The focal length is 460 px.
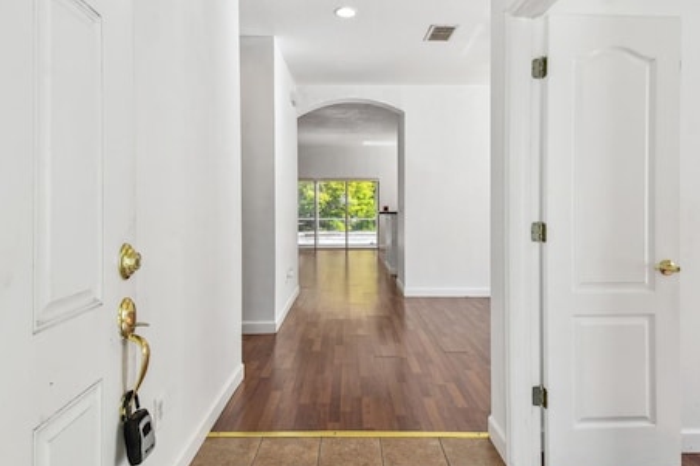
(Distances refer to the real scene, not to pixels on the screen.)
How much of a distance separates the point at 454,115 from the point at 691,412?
14.9ft

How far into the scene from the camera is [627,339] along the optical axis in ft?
6.95

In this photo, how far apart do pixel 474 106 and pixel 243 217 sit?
11.6 feet

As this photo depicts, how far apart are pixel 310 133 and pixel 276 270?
7.03m

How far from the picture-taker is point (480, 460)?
7.37 ft

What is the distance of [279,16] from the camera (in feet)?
12.5

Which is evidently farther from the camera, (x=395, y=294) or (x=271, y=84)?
(x=395, y=294)

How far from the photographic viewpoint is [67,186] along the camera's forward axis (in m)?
0.72

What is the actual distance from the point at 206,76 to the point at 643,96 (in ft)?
6.99

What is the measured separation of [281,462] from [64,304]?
1.80 meters

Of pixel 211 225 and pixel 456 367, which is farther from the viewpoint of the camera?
pixel 456 367

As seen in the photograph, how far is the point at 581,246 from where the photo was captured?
2.10 m

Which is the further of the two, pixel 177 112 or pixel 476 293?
pixel 476 293

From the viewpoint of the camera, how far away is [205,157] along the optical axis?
94.7 inches

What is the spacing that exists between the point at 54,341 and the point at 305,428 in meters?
2.09

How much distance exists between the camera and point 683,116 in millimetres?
2229

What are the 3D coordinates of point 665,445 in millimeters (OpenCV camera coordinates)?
(1429, 959, 2148)

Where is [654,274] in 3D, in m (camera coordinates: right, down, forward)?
(1.37, 0.18, 2.10)

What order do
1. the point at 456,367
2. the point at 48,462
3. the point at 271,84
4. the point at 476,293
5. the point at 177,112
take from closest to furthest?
1. the point at 48,462
2. the point at 177,112
3. the point at 456,367
4. the point at 271,84
5. the point at 476,293

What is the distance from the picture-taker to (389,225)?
30.3ft

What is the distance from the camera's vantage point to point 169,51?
191cm

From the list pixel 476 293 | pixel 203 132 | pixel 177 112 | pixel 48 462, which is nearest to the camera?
pixel 48 462

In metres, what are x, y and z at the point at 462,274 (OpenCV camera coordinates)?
(1.50, 0.55, 6.22)
